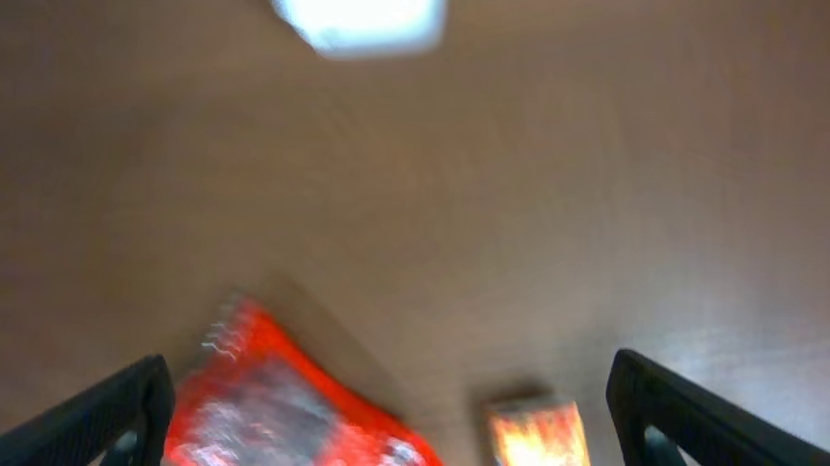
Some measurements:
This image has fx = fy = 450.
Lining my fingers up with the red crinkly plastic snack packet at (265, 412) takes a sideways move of 78 millimetres left.
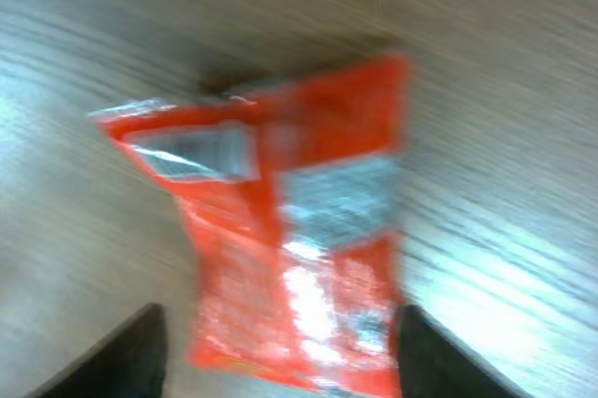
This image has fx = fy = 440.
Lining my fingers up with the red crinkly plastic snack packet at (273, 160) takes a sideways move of 3 millimetres left.
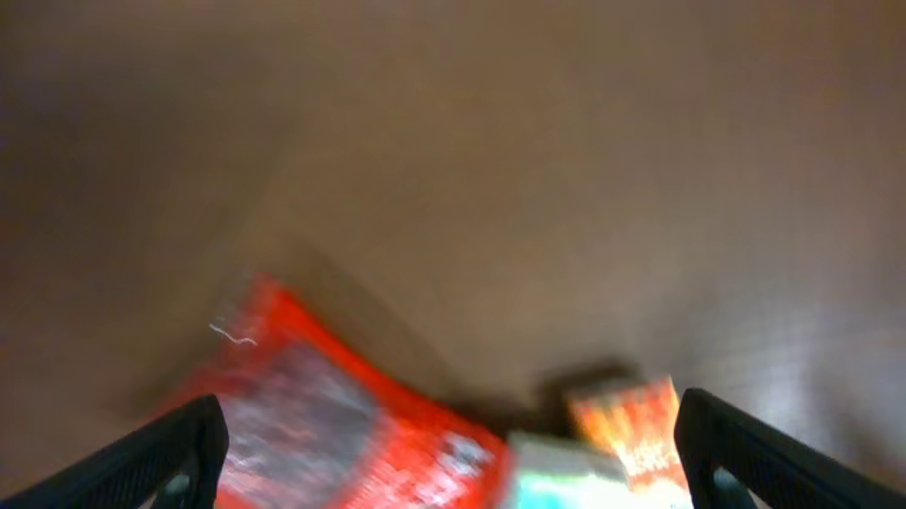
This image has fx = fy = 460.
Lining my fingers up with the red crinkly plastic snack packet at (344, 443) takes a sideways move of 60 millimetres left.
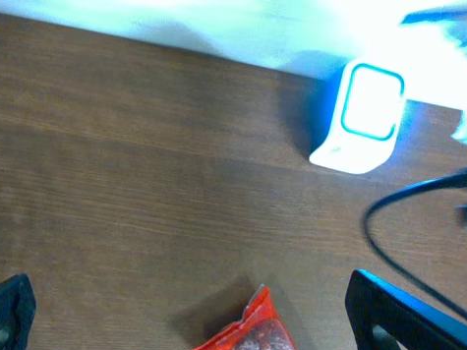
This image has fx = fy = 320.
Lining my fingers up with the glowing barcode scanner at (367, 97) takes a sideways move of 213 millimetres right.
